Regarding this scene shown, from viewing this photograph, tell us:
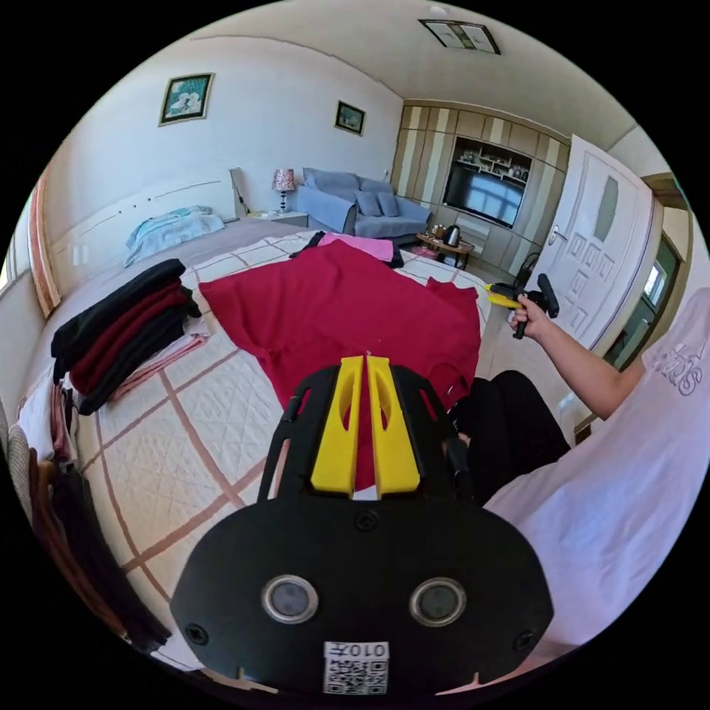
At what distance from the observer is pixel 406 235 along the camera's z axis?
2.671m

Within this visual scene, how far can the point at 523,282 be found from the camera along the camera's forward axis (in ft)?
6.651

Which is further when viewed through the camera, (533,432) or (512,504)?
(533,432)

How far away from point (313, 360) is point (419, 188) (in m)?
4.194

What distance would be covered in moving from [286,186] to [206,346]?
2.321 meters

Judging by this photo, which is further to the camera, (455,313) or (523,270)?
(523,270)

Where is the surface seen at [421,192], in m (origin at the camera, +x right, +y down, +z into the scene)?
(1.141, -3.064, 2.893)

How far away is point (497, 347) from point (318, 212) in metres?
2.223

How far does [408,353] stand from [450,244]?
230.2 centimetres

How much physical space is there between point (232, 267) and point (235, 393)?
0.610 m

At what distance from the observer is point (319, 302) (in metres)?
0.488

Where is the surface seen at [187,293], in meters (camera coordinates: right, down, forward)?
(-0.374, -0.152, 0.347)

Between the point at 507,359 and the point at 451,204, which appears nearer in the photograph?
the point at 507,359

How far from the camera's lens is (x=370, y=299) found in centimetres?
52.3

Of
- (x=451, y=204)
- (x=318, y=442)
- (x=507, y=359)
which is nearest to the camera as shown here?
(x=318, y=442)

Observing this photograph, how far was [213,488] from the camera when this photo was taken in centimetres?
18.9

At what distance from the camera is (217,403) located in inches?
10.78

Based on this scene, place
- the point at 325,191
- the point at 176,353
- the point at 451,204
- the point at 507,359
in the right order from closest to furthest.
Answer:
the point at 176,353
the point at 507,359
the point at 325,191
the point at 451,204

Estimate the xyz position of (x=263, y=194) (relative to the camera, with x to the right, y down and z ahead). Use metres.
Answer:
(-1.033, -1.841, 1.678)

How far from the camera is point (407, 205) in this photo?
9.455 ft

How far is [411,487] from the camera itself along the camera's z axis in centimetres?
6.0

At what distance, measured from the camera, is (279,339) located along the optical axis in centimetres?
37.8

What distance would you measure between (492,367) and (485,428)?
123.5 centimetres
